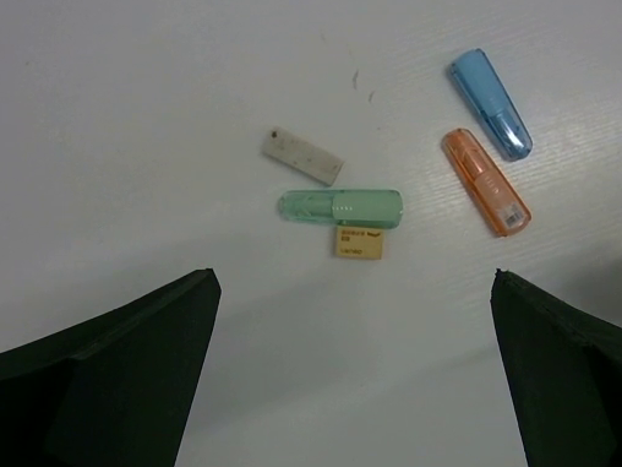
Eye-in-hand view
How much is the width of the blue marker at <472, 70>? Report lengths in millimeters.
25 millimetres
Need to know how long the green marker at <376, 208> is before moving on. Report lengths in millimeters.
86 millimetres
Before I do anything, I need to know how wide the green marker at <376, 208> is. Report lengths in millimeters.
24 millimetres
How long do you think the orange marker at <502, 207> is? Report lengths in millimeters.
84 millimetres
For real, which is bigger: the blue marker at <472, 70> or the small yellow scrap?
The blue marker
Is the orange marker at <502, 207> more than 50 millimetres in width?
No
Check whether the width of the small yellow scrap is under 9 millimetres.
No
